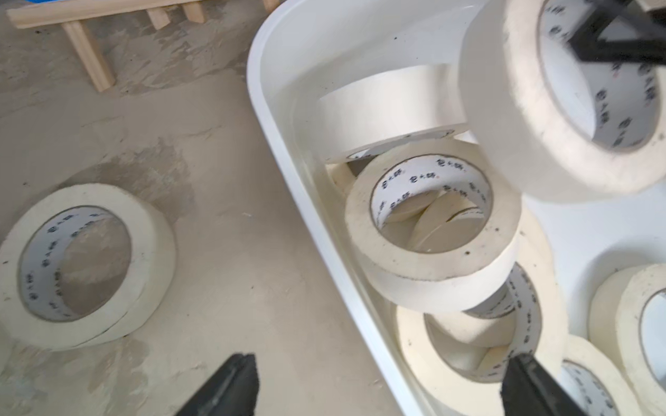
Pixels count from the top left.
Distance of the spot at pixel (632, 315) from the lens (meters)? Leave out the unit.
0.257
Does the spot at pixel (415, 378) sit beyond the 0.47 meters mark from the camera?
No.
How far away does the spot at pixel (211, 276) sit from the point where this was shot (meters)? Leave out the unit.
0.326
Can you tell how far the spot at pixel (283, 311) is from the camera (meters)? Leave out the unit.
0.314
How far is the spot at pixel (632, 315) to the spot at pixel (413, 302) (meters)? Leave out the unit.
0.197
